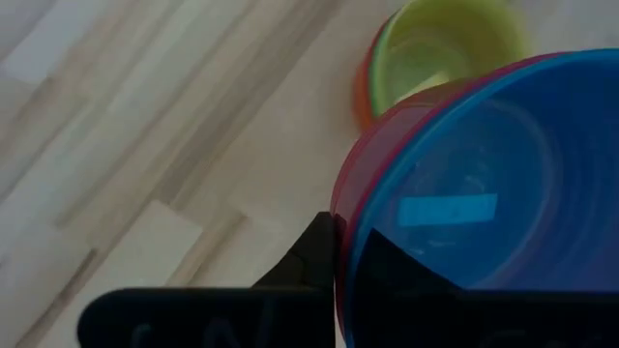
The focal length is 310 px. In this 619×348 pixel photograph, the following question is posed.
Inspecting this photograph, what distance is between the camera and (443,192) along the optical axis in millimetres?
130

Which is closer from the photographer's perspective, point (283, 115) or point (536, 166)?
point (536, 166)

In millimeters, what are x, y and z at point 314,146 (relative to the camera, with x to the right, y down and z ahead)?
(2, -25, 250)

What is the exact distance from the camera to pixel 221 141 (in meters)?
0.23

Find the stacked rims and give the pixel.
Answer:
(340, 243)

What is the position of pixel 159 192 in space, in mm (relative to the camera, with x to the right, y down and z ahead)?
(-109, 11, 224)

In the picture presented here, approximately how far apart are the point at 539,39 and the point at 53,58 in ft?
1.33

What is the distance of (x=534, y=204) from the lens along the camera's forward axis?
0.14m

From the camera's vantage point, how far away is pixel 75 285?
0.21 m

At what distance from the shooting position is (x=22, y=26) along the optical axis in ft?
0.65

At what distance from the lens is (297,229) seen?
25.1 cm

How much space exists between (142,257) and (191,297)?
222 millimetres

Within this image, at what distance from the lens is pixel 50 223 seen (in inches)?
8.18

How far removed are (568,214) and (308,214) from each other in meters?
0.17

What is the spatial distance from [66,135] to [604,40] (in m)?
0.49

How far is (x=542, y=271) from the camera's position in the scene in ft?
0.45

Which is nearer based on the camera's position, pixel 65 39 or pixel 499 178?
pixel 499 178
